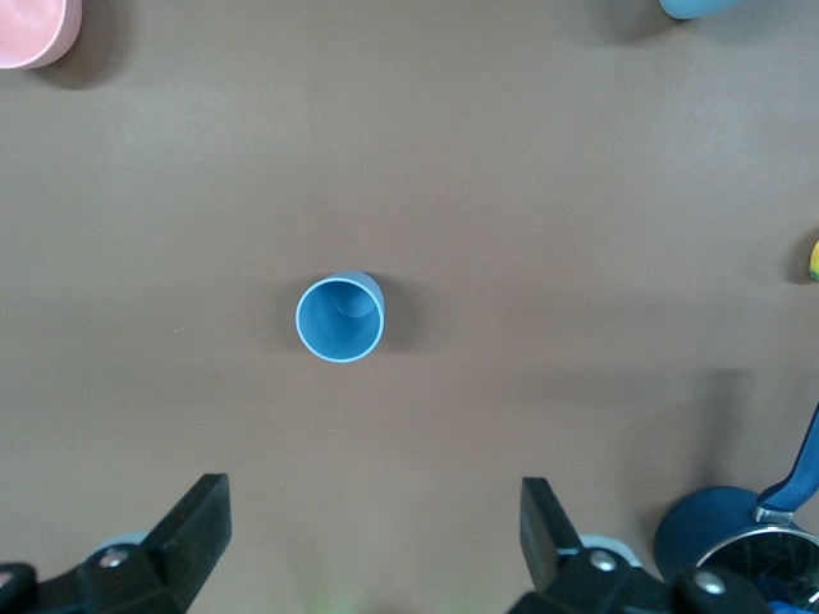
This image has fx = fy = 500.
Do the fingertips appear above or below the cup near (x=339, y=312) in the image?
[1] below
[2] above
1

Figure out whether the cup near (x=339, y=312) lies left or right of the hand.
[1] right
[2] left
2

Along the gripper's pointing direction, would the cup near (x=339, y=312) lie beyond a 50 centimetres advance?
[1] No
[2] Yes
1

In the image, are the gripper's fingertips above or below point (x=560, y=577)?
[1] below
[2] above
2

